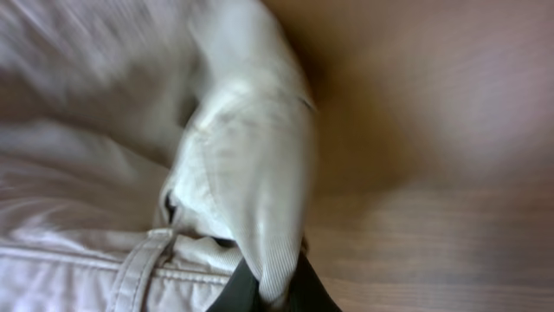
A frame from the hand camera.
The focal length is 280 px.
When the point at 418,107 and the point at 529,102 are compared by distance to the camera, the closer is the point at 529,102.
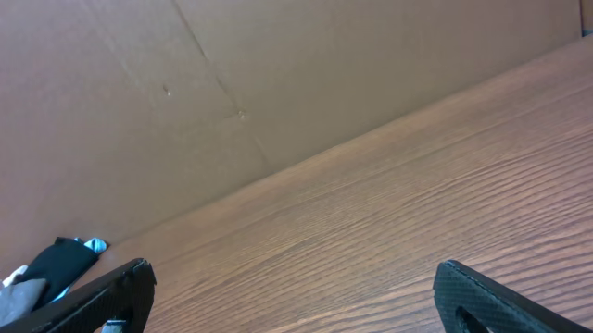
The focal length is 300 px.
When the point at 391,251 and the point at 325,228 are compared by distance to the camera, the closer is the point at 391,251.
